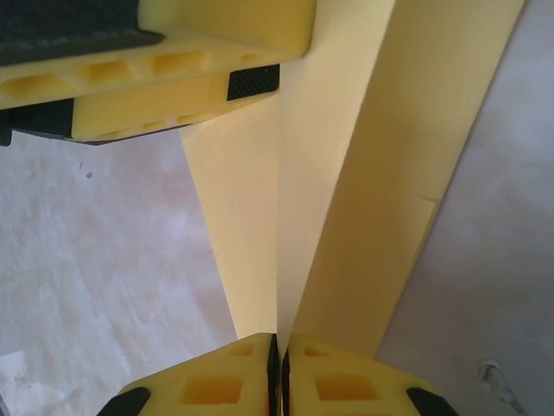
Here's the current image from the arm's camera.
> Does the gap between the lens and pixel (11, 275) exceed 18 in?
No
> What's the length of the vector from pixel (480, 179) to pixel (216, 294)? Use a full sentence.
From pixel (480, 179) to pixel (216, 294) it is 88 mm.
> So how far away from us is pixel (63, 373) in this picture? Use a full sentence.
In camera coordinates, pixel (63, 373) has a depth of 186 mm.
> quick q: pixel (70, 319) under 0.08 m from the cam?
No
